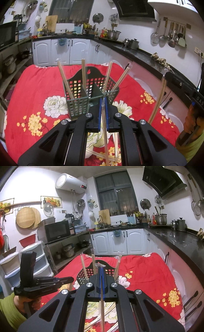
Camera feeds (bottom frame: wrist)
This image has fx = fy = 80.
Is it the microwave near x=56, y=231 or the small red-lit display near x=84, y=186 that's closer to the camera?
Looks like the microwave.
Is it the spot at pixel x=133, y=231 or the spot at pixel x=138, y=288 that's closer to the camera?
Looks like the spot at pixel x=138, y=288.
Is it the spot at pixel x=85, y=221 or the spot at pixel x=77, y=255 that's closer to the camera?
Looks like the spot at pixel x=77, y=255.
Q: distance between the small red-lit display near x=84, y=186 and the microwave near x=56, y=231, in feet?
About 5.1 ft, straight-line.
